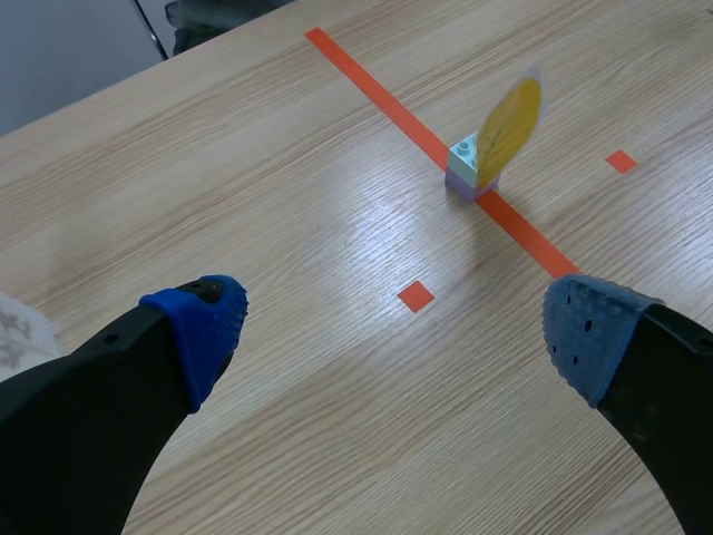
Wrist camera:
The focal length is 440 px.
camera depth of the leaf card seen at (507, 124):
29 cm
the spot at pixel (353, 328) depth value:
31 cm
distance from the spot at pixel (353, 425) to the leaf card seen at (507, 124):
22 cm
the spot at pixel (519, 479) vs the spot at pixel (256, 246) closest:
The spot at pixel (519, 479)
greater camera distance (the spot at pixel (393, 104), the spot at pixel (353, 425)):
The spot at pixel (393, 104)
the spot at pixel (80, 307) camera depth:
34 cm
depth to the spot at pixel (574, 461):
26 cm
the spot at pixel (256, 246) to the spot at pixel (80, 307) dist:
14 cm
